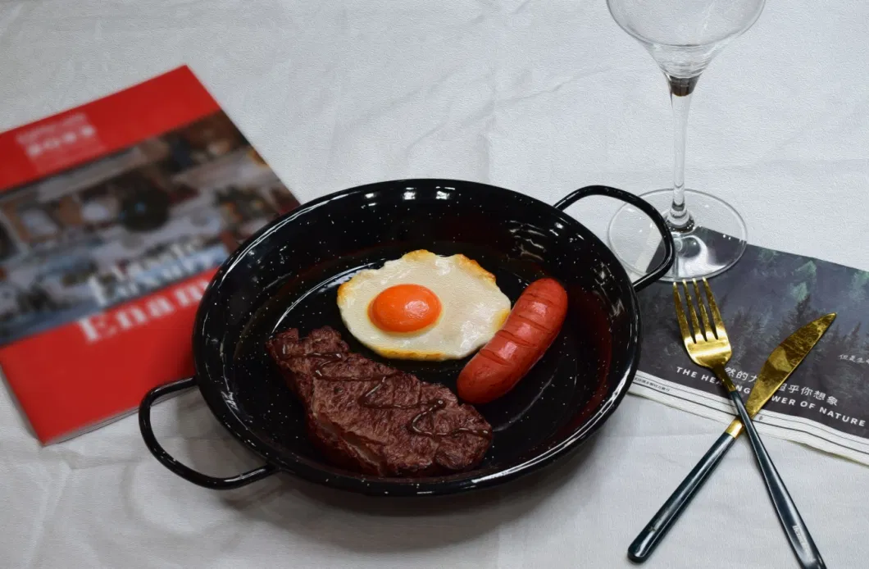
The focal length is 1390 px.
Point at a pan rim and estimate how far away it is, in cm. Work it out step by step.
Position in the image: (404, 484)
Edges: (196, 376), (637, 366)
Size in pixels = √((637 - 196)² + (376 - 366)²) = 441 px
Actual size ≈ 21.7 cm
Distance from the camera = focal length × actual size / size in pixels = 1390 × 21.7 / 441 = 68.4 cm
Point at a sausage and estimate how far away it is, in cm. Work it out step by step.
Position in the image: (516, 343)
Edges: (467, 402), (561, 286)
Size in pixels = √((561 - 467)² + (402 - 286)²) = 149 px
Actual size ≈ 7.9 cm
Distance from the camera = focal length × actual size / size in pixels = 1390 × 7.9 / 149 = 73.7 cm
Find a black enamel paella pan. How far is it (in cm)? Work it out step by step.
Position in the image: (382, 235)
Edges: (143, 400), (669, 266)
Size in pixels = √((669 - 143)² + (400 - 266)²) = 543 px
Actual size ≈ 30.6 cm
Distance from the camera = focal length × actual size / size in pixels = 1390 × 30.6 / 543 = 78.3 cm
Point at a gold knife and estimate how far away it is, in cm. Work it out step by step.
Position in the image: (726, 439)
Edges: (631, 559), (833, 312)
Size in pixels = √((833 - 631)² + (559 - 312)²) = 319 px
Actual size ≈ 17.0 cm
Distance from the camera = focal length × actual size / size in pixels = 1390 × 17.0 / 319 = 74.1 cm
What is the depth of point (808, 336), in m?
0.771
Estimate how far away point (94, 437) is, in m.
0.790
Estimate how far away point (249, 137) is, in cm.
96.5
